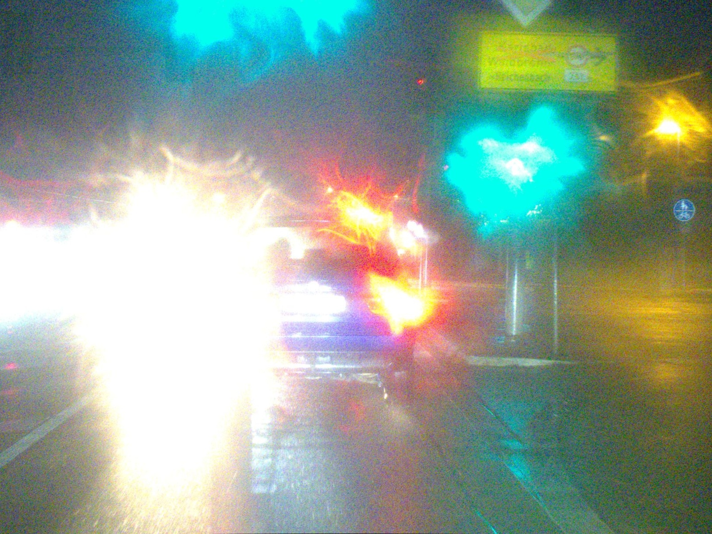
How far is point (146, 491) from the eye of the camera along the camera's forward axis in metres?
8.90

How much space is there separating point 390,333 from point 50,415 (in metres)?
2.98

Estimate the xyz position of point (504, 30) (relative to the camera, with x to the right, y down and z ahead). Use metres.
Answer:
(2.23, -3.52, 22.84)

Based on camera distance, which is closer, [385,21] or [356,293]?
[356,293]

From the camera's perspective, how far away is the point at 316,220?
1260 cm

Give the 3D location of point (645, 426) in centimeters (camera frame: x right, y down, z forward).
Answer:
(244, 133, 1287)

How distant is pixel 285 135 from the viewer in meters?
12.4

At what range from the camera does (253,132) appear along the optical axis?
1242 cm

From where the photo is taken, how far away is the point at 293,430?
1240 centimetres

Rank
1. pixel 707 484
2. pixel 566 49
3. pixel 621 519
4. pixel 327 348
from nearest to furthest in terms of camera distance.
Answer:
pixel 621 519 → pixel 707 484 → pixel 327 348 → pixel 566 49

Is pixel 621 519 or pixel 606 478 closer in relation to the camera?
pixel 621 519

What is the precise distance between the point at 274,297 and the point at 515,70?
11.3 metres

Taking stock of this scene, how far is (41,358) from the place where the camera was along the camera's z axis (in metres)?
18.6

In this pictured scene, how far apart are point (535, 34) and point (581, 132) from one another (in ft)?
12.4

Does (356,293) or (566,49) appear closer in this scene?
(356,293)

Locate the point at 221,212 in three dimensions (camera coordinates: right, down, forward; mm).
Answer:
(-1100, -447, 12461)

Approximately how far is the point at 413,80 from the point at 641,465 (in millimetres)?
13590

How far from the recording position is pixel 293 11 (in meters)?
22.9

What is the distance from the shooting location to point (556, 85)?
74.8 feet

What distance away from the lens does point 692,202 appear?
4224 centimetres

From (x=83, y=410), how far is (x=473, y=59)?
37.4 feet

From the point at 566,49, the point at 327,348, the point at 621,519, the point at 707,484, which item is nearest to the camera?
the point at 621,519

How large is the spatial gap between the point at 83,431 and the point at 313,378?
1.90 m
